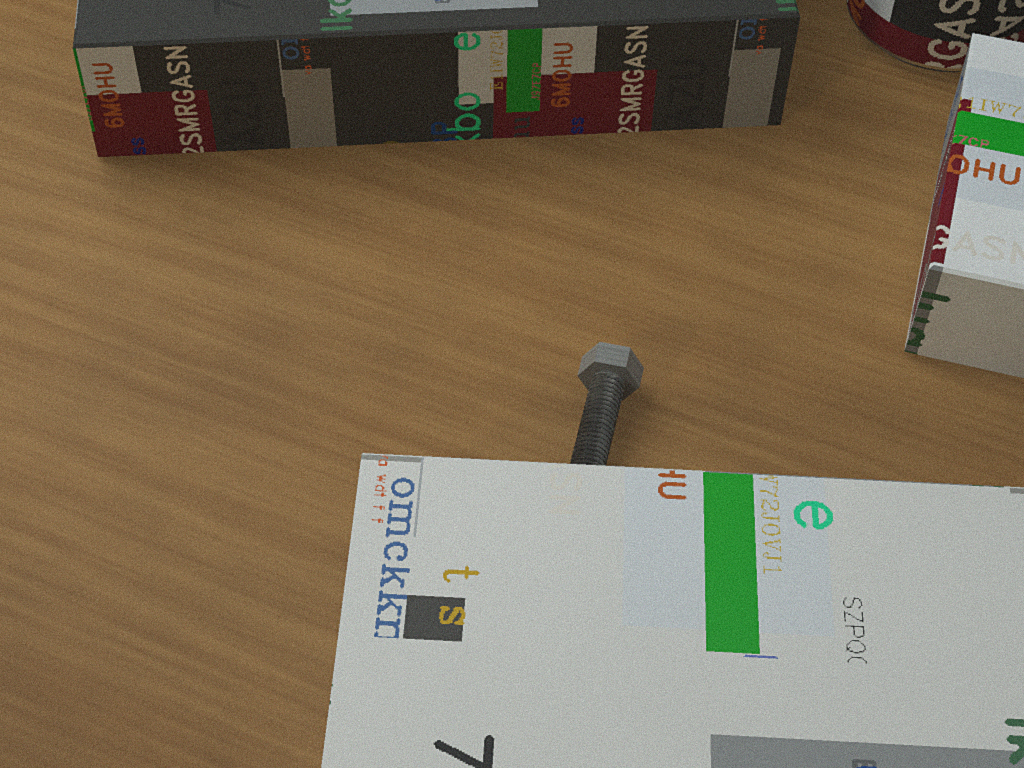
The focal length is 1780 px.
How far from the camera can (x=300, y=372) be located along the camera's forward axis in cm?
41.2

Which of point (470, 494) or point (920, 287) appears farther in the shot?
point (920, 287)

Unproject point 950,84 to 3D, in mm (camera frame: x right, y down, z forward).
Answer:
(117, -80, 476)

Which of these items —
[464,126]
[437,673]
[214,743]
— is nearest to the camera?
[437,673]

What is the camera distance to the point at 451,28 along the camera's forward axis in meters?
0.430

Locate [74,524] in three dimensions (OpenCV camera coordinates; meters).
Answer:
(-0.095, 0.030, 0.385)

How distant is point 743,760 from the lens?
1.055 ft

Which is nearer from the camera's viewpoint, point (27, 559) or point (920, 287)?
point (27, 559)

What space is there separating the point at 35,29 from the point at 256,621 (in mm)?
200

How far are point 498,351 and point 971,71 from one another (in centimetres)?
13.5

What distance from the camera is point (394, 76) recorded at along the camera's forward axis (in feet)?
1.442

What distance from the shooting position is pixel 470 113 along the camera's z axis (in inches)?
17.78

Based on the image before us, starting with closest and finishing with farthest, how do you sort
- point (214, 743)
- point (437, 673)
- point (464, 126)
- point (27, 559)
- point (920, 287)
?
1. point (437, 673)
2. point (214, 743)
3. point (27, 559)
4. point (920, 287)
5. point (464, 126)

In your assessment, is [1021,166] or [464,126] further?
[464,126]

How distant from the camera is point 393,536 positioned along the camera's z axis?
1.148 feet

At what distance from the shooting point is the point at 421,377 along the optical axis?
1.350ft

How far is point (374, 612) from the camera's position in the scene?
1.113 feet

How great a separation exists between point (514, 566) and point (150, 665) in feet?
0.262

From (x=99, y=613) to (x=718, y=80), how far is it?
202 mm

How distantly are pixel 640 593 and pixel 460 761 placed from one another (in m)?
0.049

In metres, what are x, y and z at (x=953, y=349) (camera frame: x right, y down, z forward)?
(0.102, -0.008, 0.412)

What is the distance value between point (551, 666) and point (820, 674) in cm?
5.0

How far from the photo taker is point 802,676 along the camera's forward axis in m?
0.332
